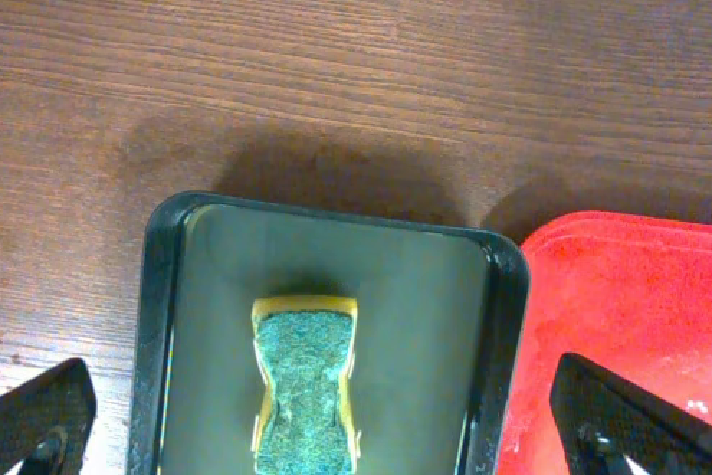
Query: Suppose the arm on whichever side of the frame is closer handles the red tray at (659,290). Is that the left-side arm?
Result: no
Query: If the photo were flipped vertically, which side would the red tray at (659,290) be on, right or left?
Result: right
